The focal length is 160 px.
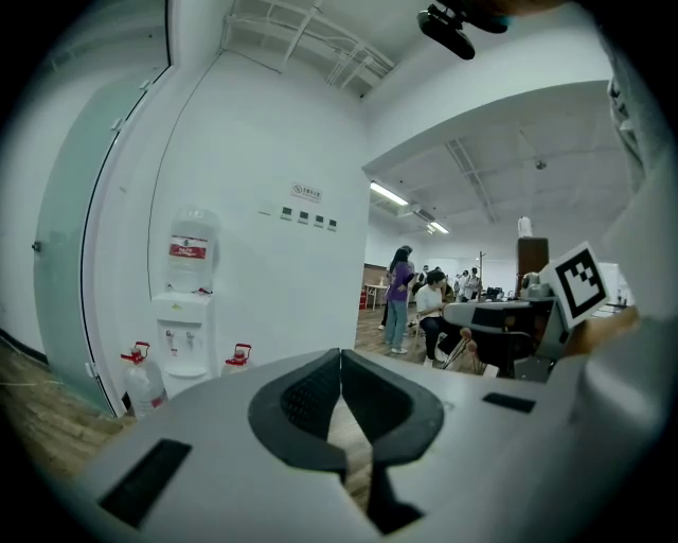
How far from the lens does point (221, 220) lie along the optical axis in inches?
35.34

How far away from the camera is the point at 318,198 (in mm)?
1274

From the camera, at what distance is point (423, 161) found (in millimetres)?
2856

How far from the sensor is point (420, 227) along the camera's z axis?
517.4 centimetres

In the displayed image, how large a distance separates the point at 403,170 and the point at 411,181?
51.5 centimetres

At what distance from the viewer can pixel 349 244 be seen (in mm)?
1466

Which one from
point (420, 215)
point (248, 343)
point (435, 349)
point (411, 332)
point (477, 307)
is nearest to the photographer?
point (477, 307)

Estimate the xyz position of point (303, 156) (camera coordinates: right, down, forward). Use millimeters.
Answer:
(-299, -981, 1175)

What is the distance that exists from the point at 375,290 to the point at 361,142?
3852 millimetres

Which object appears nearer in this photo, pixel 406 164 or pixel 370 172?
pixel 370 172

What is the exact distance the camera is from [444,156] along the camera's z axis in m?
2.516

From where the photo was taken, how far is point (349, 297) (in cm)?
149.0

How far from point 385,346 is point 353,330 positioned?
114.3 centimetres

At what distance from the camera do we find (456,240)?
5.113 meters

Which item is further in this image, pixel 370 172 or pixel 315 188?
pixel 370 172

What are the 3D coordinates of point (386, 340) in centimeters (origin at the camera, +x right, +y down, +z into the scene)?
(78.8, 115.6, 247.6)

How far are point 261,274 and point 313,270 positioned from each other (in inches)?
15.87
